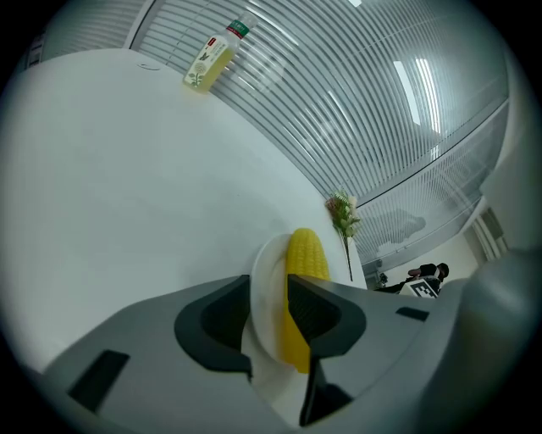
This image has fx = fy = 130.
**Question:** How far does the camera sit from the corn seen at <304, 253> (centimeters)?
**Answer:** approx. 13.1 cm

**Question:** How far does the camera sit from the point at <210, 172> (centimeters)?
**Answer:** approx. 13.2 cm

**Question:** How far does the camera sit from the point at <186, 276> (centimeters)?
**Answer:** approx. 7.4 cm

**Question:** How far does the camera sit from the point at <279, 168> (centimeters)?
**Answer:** approx. 28.4 cm

